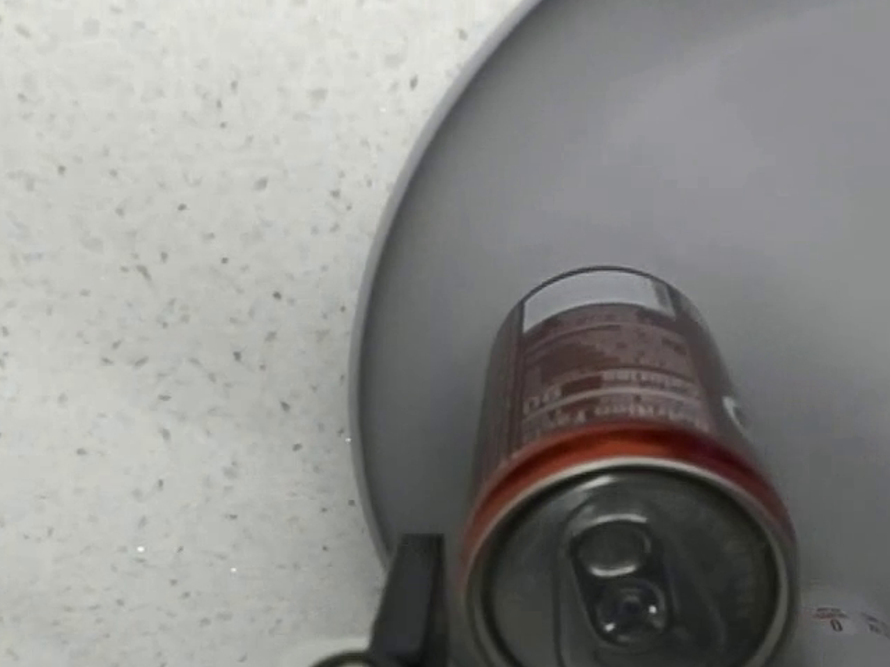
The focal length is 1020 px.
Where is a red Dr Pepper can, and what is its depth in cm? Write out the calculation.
Position in the image: (627, 586)
Edge pixels: (475, 490), (788, 523)
Apparent size = √((788 − 475)² + (523 − 490)²) = 315 px
Actual size ≈ 5.0 cm
Depth = focal length × actual size ÷ apparent size = 1020 × 5.0 ÷ 315 = 16.2 cm
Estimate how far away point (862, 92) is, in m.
0.229
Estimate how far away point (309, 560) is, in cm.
28.4
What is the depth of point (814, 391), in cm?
26.0
